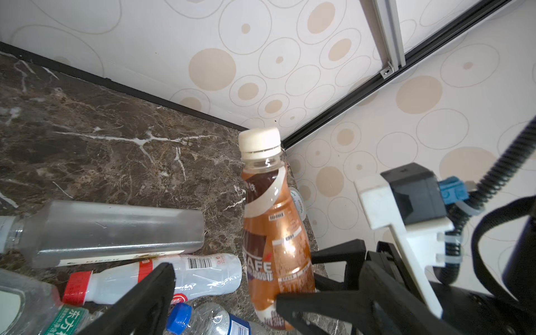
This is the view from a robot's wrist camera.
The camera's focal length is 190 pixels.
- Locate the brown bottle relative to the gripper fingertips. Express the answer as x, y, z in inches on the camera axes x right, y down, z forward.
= 0.3, 0.3, 1.9
